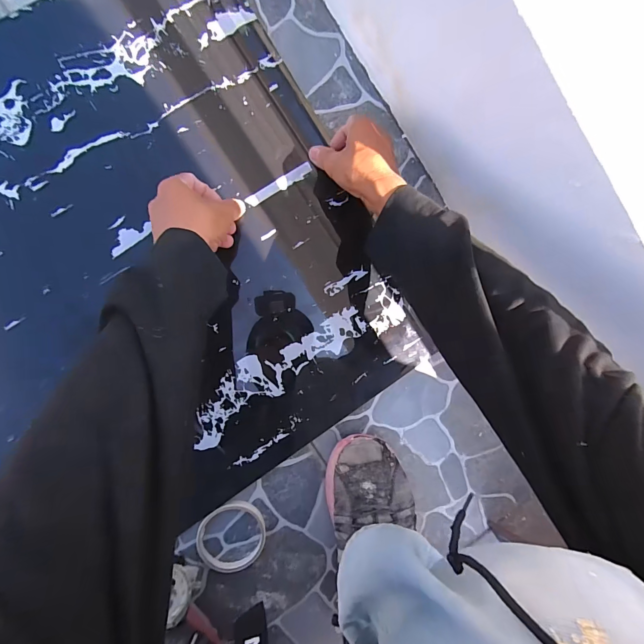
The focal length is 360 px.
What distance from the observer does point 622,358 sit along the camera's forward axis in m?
0.36

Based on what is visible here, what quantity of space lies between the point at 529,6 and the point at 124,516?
2.644 ft

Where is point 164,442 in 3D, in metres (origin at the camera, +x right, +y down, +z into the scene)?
(-0.102, 0.078, 0.232)

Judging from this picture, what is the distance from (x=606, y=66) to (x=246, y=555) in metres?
0.88

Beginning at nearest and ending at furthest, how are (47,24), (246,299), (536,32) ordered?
(47,24) → (536,32) → (246,299)

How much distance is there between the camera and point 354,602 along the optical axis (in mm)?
343

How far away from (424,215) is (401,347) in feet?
0.65

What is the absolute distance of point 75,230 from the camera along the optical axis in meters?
0.41

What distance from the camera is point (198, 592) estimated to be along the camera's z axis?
0.46 metres

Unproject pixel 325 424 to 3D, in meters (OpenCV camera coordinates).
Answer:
(0.005, 0.133, 0.468)

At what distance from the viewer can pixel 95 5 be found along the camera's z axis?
15.93 inches

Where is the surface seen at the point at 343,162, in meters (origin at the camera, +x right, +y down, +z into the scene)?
(0.023, -0.172, 0.386)

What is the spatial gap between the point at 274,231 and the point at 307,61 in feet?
0.73

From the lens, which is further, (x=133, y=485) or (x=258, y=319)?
(x=258, y=319)

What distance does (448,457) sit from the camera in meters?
0.51

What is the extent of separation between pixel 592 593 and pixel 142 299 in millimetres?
292

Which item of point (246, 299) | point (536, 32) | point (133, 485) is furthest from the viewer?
point (246, 299)

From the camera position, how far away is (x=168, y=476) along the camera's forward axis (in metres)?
0.23

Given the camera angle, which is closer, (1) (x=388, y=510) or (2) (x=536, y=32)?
(1) (x=388, y=510)

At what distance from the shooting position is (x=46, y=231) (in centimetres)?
40.8

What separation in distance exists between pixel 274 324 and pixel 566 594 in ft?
2.76

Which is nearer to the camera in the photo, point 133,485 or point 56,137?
point 133,485

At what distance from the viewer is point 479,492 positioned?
51.4 cm
